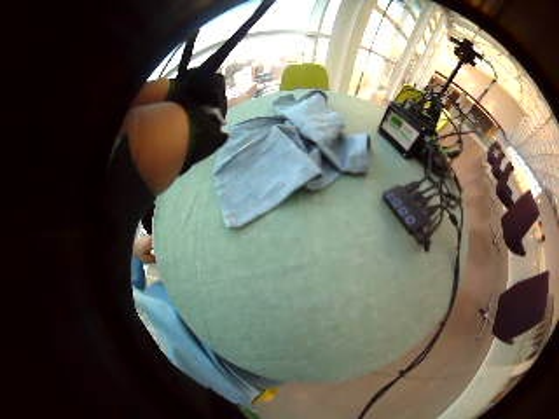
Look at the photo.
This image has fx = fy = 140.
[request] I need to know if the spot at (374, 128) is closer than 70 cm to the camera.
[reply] yep
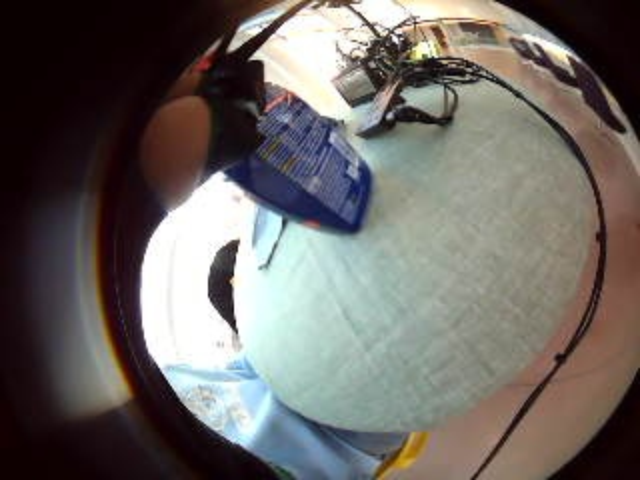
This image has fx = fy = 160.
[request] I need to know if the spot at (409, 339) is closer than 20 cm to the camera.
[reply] yep
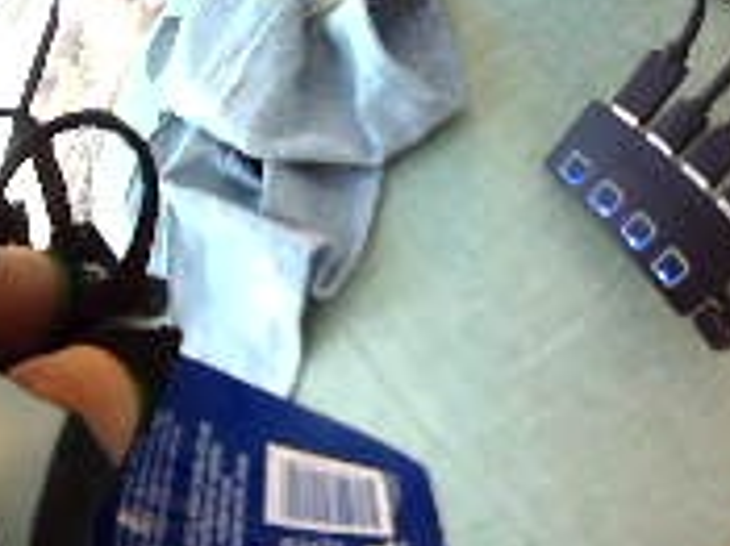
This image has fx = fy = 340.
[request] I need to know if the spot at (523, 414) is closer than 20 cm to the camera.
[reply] yep
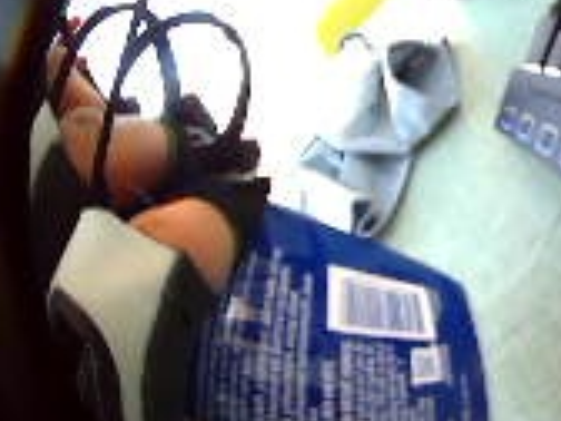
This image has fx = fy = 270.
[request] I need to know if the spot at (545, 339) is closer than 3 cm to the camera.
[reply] nope
